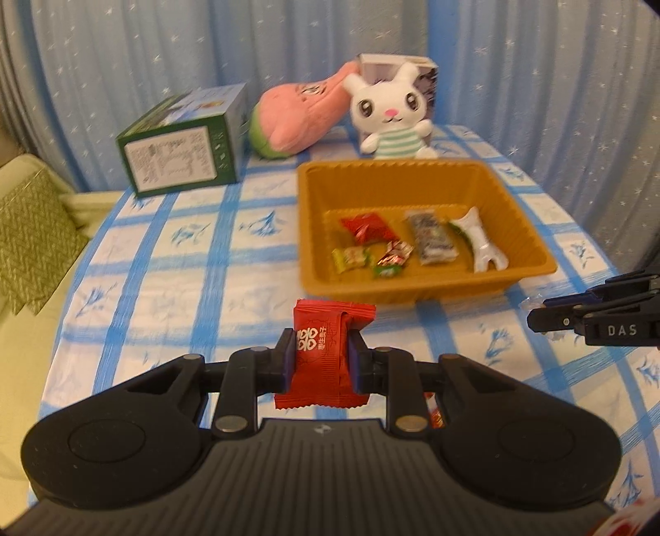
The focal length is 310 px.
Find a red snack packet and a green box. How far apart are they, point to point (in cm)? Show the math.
Red snack packet: at (326, 355), depth ~ 13.8 cm
Green box: at (182, 144), depth ~ 43.4 cm
Offset in the image plane ~ 32.3 cm
Depth offset = 43.4 - 13.8 = 29.6 cm
Distance = sqrt(offset in the image plane**2 + depth offset**2) = sqrt(32.3**2 + 29.6**2) = 43.8 cm
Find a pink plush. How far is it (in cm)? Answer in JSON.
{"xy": [301, 116], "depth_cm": 48.8}
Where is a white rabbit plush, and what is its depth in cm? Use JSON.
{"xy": [392, 116], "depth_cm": 42.9}
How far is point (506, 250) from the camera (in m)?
0.337
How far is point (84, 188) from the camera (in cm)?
100.4
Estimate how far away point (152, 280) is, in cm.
34.8
